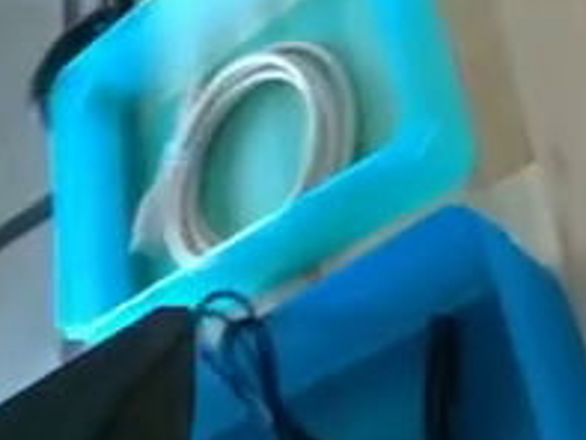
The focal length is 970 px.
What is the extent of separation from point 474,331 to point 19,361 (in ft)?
6.669

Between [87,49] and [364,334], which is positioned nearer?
[364,334]

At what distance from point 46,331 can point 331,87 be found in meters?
1.861

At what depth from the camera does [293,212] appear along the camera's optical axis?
1.447ft

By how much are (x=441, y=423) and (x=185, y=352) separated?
1.094 feet

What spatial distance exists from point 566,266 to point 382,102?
14.7 cm

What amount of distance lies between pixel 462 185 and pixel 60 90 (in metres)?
0.296

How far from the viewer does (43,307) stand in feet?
7.537

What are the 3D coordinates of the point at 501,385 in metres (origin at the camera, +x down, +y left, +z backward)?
(0.071, -0.090, -0.413)

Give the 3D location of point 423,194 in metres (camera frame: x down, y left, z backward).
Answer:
(-0.012, -0.063, -0.455)

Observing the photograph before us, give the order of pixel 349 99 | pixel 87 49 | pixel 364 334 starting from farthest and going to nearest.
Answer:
pixel 87 49, pixel 349 99, pixel 364 334

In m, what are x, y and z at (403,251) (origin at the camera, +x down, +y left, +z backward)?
(0.013, -0.046, -0.394)

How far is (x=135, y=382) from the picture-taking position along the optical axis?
0.086m

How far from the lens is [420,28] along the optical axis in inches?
18.09

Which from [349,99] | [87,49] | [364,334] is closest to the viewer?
[364,334]

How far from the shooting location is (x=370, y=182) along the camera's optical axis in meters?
0.429

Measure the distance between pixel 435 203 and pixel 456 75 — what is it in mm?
67

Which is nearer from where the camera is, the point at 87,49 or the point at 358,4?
the point at 358,4

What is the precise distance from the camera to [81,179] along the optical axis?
0.607 metres

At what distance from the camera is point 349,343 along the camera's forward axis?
0.458m

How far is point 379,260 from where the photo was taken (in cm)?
39.7

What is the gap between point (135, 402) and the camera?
3.33 inches
